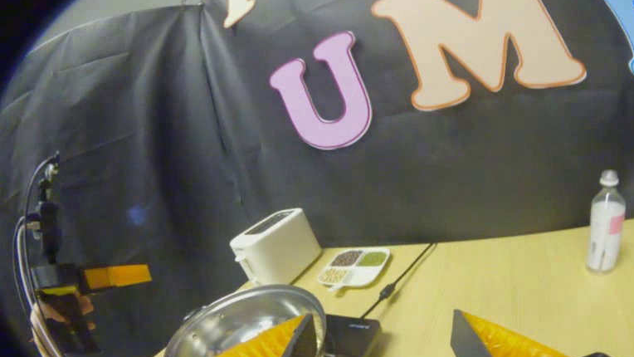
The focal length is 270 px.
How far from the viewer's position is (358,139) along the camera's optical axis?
0.569 m

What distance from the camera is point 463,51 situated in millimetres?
389

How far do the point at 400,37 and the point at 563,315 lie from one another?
59.3 centimetres

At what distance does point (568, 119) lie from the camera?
1.007ft

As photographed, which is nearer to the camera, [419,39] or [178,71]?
[419,39]

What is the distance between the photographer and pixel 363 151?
0.572 m

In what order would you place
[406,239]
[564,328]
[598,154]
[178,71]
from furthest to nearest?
[178,71] > [406,239] > [598,154] > [564,328]

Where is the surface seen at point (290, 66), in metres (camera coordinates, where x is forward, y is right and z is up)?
(0.589, -0.076, 0.304)

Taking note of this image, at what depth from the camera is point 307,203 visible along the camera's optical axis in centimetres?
71.0

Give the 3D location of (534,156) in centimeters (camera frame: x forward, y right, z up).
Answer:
(36.5, 38.7, 6.0)

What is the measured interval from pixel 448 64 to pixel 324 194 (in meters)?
0.443

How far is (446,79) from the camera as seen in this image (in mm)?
427

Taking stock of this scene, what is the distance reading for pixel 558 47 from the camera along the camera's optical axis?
27.1 cm

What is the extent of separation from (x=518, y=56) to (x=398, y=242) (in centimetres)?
53.9

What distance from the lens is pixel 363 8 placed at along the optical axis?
0.457m

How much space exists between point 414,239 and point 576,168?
40.6cm

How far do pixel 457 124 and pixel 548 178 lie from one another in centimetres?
21.3

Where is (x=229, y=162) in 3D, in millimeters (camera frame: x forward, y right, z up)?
(908, -311, 70)

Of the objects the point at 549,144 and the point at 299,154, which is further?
the point at 299,154

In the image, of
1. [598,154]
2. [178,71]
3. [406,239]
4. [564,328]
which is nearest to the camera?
[564,328]

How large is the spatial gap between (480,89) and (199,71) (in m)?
0.942

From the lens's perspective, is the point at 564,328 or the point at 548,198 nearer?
the point at 564,328

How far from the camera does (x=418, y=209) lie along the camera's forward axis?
54.2 cm
